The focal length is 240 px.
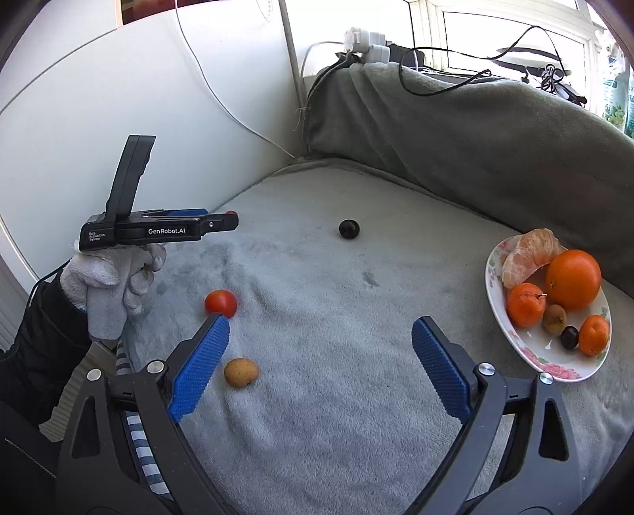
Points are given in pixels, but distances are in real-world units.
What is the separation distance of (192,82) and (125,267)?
12.12 inches

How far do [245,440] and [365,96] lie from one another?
44.4 cm

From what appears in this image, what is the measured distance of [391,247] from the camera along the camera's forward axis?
0.903ft

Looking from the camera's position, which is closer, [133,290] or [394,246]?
[133,290]

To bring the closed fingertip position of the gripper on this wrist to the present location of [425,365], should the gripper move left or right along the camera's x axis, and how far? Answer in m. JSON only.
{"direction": "right", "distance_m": 0.046}

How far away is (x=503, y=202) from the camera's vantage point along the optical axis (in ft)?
0.834

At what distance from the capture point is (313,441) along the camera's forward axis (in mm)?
132

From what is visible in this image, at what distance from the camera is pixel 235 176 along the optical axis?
430 millimetres

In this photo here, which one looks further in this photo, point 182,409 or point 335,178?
point 335,178

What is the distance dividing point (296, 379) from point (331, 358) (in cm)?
3.3

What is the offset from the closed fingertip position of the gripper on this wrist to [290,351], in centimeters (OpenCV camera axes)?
(-2.5, 4.9, 6.4)

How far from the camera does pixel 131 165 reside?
0.161 m

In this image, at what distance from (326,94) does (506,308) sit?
42.2 cm

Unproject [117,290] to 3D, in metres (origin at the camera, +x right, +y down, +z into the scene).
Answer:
(-0.199, 0.040, 0.178)

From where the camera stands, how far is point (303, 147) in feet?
1.641

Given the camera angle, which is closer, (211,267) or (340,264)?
(340,264)

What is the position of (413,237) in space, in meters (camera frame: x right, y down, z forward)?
(0.116, -0.016, 0.281)

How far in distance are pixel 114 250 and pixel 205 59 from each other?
335mm

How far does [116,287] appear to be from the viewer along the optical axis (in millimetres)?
176

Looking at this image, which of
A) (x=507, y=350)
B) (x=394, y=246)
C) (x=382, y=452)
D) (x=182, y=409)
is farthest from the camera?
(x=394, y=246)

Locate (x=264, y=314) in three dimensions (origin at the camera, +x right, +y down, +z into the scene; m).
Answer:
(-0.052, 0.062, 0.227)

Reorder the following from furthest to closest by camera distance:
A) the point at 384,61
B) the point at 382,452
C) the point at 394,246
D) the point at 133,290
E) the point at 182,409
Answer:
the point at 384,61 > the point at 394,246 > the point at 133,290 > the point at 382,452 > the point at 182,409

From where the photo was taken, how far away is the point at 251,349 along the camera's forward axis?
0.653ft

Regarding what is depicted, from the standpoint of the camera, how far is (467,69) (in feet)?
2.174

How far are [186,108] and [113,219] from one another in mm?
253

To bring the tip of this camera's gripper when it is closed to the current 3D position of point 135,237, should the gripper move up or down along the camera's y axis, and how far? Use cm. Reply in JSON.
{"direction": "up", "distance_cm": 4.8}

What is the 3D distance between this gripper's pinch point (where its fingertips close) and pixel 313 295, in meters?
0.109
